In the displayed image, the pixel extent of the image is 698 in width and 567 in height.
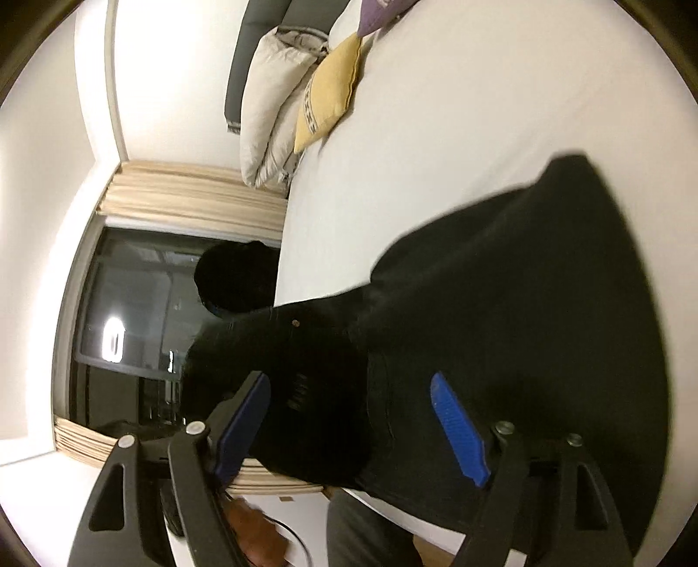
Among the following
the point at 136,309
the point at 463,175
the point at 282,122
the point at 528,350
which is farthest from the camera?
the point at 136,309

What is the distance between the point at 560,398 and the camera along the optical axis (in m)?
0.090

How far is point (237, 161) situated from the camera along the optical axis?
6.985ft

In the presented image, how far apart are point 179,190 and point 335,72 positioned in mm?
2070

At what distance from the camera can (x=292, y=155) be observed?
1391 mm

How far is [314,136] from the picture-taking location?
76.1 cm

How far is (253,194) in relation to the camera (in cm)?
221.3

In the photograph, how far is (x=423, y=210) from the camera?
0.866ft

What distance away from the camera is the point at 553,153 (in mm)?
120

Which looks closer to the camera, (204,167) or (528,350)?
(528,350)

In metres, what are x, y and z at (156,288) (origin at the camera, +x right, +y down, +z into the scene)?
(-1.876, -0.126, 2.131)

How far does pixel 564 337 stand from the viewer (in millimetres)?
96

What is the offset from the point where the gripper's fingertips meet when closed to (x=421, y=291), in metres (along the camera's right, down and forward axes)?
(0.047, -0.043, 0.047)

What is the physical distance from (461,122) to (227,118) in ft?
7.096

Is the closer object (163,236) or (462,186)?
(462,186)

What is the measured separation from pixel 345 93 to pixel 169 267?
7.832ft

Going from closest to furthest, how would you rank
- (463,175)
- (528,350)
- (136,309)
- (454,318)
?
1. (528,350)
2. (454,318)
3. (463,175)
4. (136,309)

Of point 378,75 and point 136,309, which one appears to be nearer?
point 378,75

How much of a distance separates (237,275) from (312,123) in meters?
1.401

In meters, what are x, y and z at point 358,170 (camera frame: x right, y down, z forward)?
(0.017, -0.249, 0.470)

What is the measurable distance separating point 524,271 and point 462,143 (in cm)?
16.3

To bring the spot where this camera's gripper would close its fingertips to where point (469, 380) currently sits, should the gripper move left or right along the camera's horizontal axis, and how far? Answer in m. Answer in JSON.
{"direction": "right", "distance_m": 0.070}

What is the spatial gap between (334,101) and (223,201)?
188.6cm

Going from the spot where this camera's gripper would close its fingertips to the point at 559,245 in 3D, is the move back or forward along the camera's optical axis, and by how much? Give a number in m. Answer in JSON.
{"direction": "back", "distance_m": 0.030}

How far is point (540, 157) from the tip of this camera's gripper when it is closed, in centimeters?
18.9

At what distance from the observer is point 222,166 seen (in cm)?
215.6

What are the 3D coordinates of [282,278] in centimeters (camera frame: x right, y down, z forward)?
(-29.1, -10.1, 115.6)
